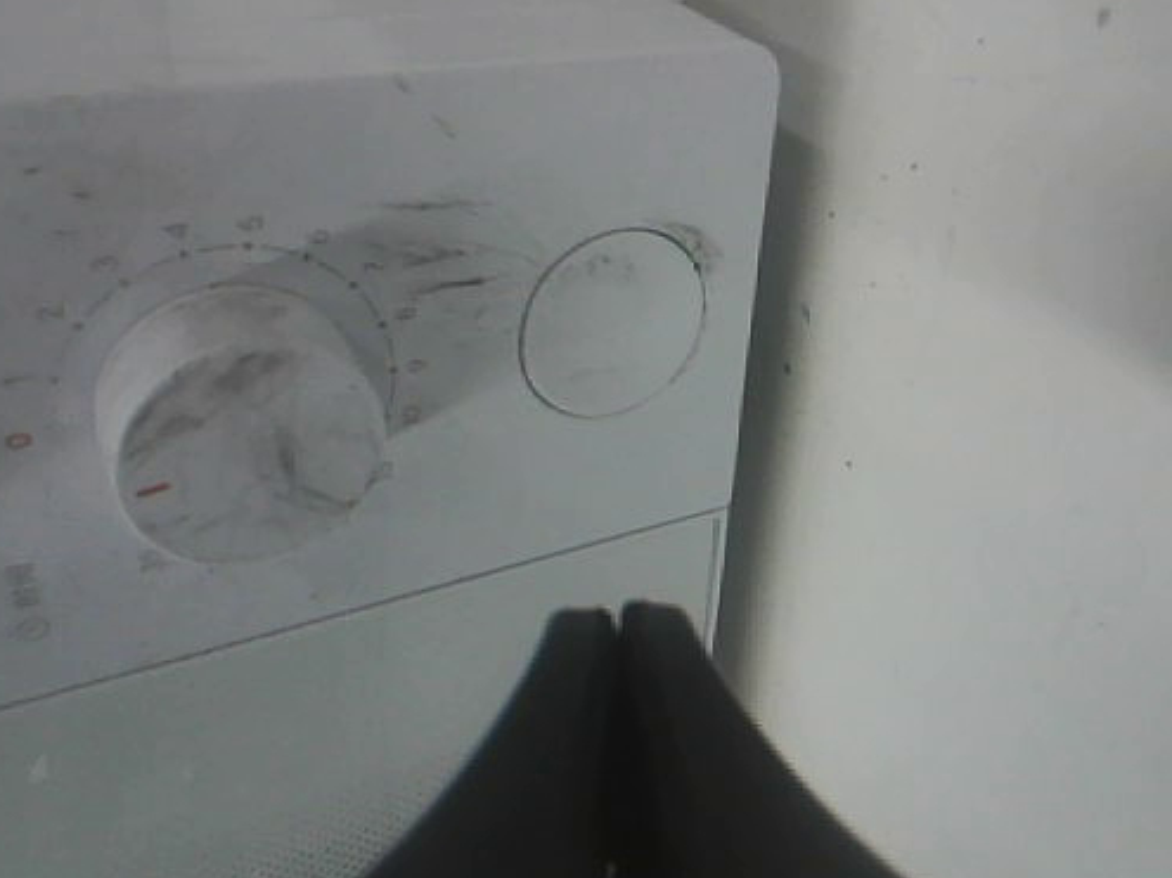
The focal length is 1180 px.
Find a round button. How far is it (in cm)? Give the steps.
Location: (612, 323)
Edges: (531, 384), (694, 262)
Apparent size = √((694 − 531)² + (384 − 262)²) = 204 px
Physical size ≈ 3.5 cm
Distance from the camera = focal length × physical size / apparent size = 1180 × 3.5 / 204 = 20.2 cm
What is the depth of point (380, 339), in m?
0.181
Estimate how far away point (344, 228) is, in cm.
17.0
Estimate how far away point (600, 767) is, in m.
0.089
